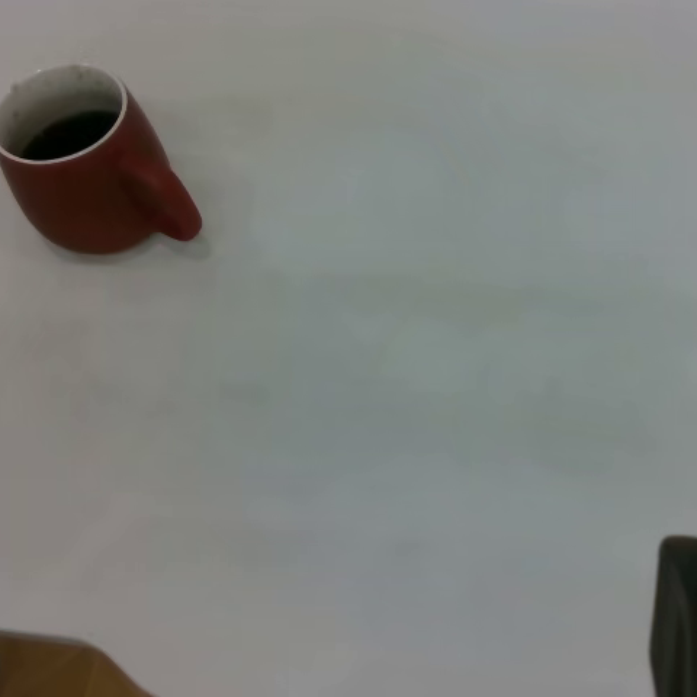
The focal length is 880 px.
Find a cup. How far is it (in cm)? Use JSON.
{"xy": [87, 180], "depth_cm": 51.6}
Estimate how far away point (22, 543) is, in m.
0.486
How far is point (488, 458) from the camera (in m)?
0.507
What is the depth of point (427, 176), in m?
0.608
